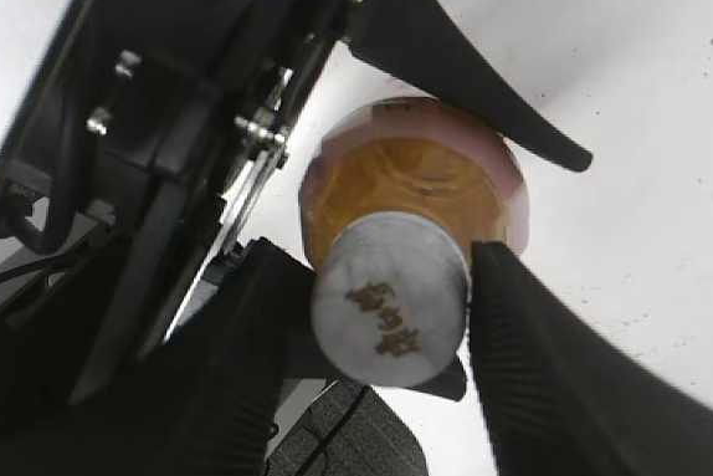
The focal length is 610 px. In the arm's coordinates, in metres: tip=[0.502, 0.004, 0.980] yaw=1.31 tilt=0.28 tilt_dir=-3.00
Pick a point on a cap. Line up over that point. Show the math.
Cap: pixel (390, 298)
Going straight down, the gripper lands at: (379, 291)
Gap right in the image ≈ 0.003 m
Gap up in the image ≈ 0.003 m
Image right, in the arm's axes = (cos(yaw), sin(yaw)) = (cos(1.31), sin(1.31)) = (0.258, 0.966)
Image up, in the arm's axes = (-sin(yaw), cos(yaw)) = (-0.966, 0.258)
Move = gap right × image right + gap up × image up = 0.003 × (0.258, 0.966) + 0.003 × (-0.966, 0.258) = (-0.002, 0.004) m
New position = tip + move = (0.502, 0.004) + (-0.002, 0.004) = (0.500, 0.008) m
Distance to move = √((-0.002)² + 0.004²) = 0.004 m
Lined up before moving (within 0.02 m)? 0.004 < 0.02, so yes
